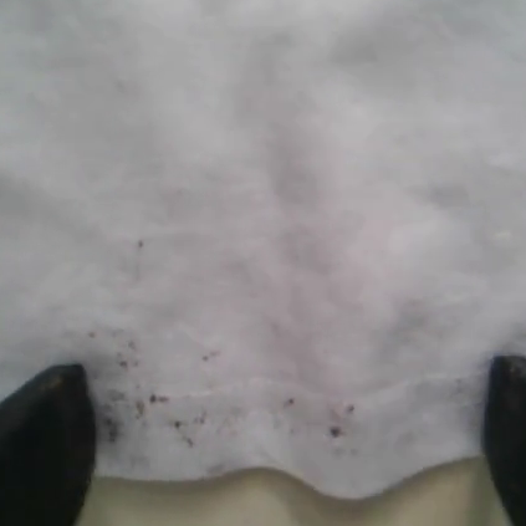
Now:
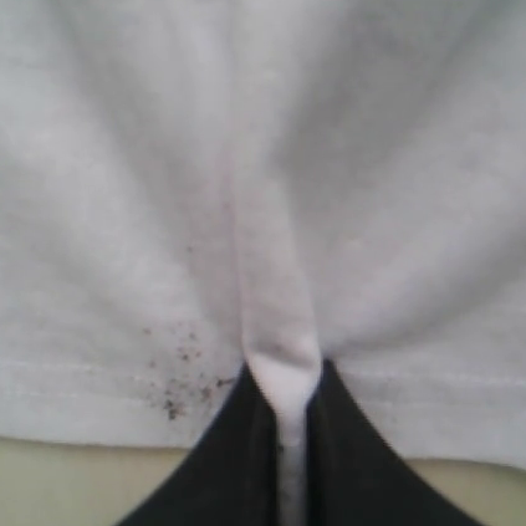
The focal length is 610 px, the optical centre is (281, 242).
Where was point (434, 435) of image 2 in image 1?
out of view
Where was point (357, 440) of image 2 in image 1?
on the gripper
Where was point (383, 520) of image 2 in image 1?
on the gripper
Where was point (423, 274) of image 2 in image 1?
out of view
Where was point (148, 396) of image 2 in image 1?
out of view
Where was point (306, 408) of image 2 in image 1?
on the gripper
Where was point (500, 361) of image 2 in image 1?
out of view
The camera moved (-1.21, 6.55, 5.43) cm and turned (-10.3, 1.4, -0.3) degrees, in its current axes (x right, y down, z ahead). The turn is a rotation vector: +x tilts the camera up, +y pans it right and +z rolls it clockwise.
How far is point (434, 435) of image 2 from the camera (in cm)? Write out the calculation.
Same point in image 1: out of view, so can't triangulate
Estimated depth: about 12.6 cm
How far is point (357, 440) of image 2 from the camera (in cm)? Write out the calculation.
Same point in image 1: it moves with the camera, so can't triangulate
Estimated depth: about 8.5 cm
